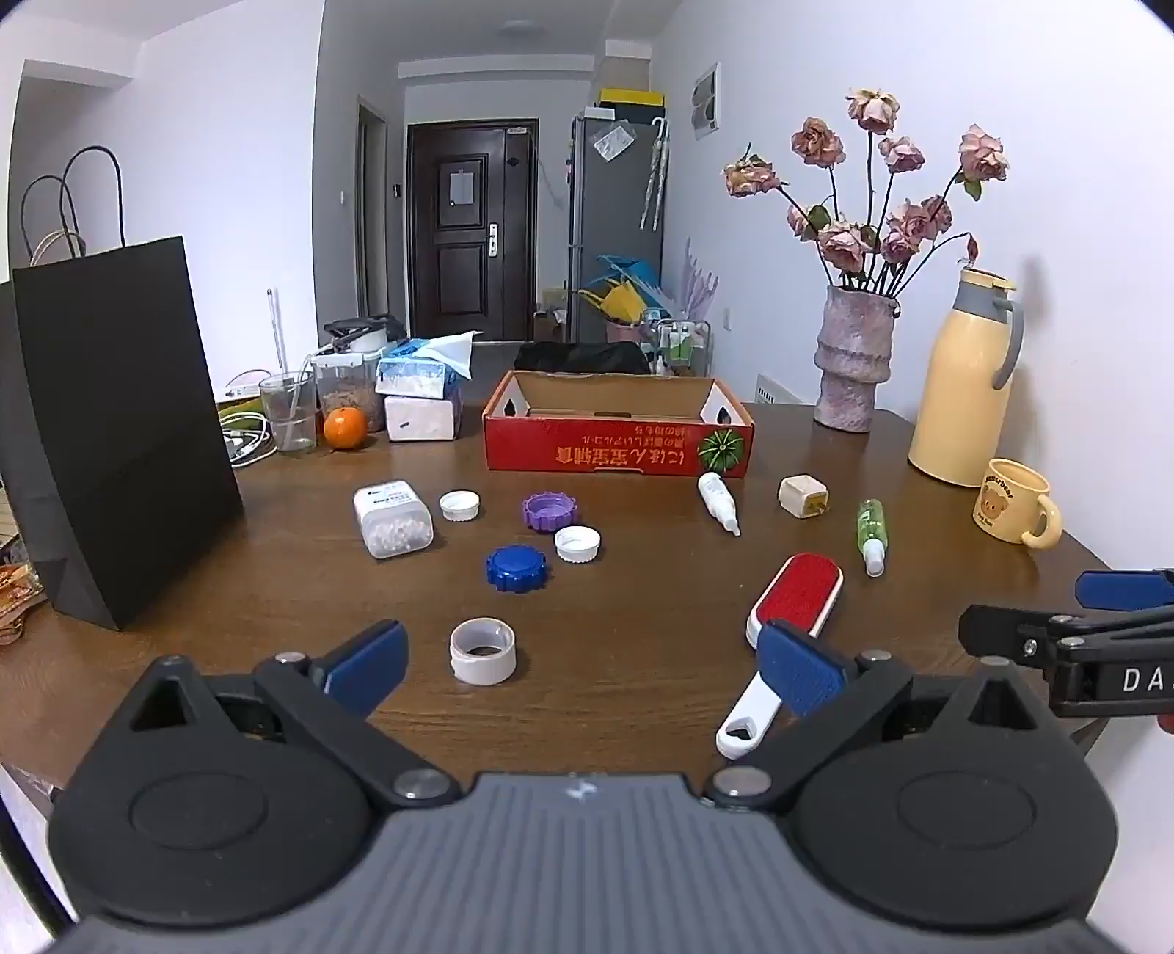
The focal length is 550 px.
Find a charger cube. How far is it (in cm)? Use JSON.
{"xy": [802, 496], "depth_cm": 57.5}
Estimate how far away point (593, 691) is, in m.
0.360
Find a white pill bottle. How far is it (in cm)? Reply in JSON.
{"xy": [393, 518], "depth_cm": 49.0}
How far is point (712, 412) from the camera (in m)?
0.819
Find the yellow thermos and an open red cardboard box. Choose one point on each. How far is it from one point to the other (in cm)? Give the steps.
Yellow thermos: at (962, 382), depth ≈ 63.0 cm
Open red cardboard box: at (617, 445), depth ≈ 65.7 cm
Gap across the image ≈ 50.3 cm
Depth gap = 65.7 − 63.0 = 2.7 cm
Distance = √(gap across the image² + depth gap²) = √(50.3² + 2.7²) = 50.4 cm
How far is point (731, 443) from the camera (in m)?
0.653
